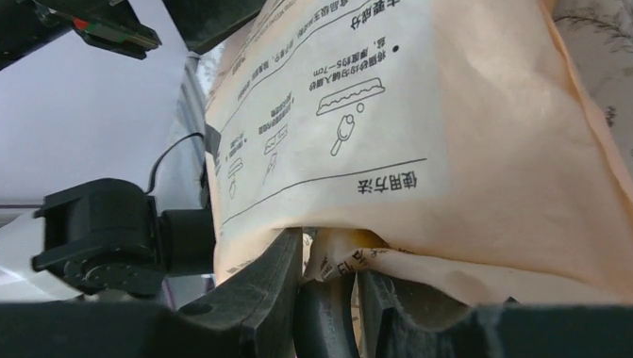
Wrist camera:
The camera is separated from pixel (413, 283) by 9.1 centimetres.
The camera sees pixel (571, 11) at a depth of 14.3 centimetres.
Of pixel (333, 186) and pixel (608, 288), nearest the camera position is pixel (608, 288).
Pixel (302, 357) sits 9.9 centimetres from the camera.
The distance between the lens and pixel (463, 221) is 9.4 centimetres.
